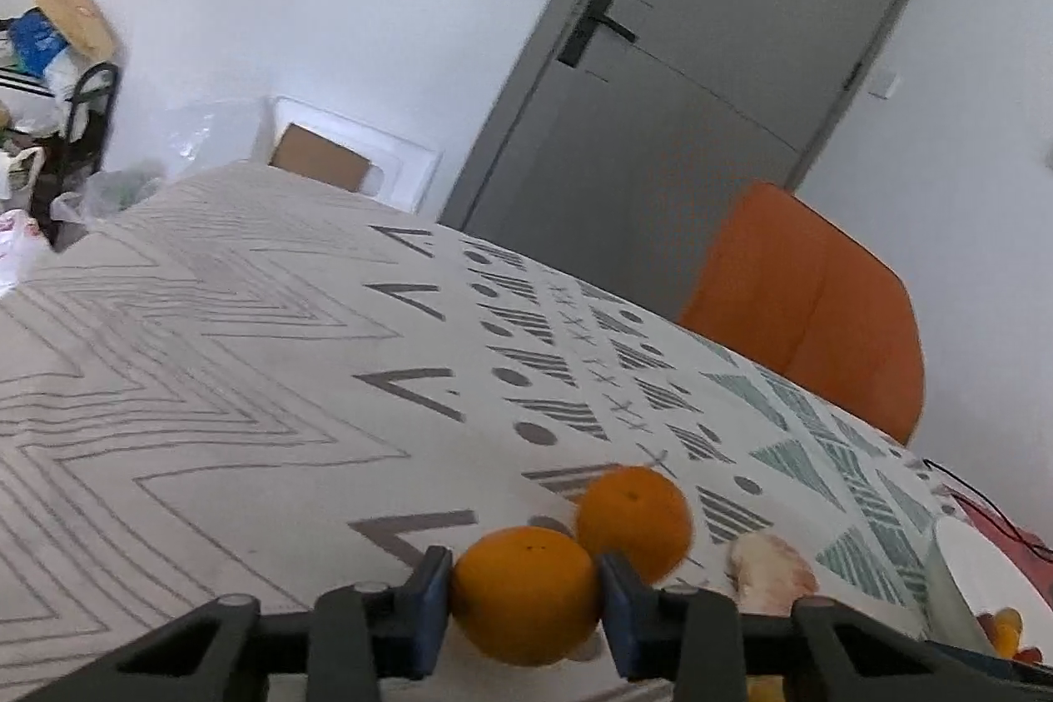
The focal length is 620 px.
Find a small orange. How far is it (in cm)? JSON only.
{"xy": [633, 511], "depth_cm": 20.8}
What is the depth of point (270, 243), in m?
0.30
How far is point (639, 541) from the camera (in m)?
0.20
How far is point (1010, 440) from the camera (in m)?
0.88
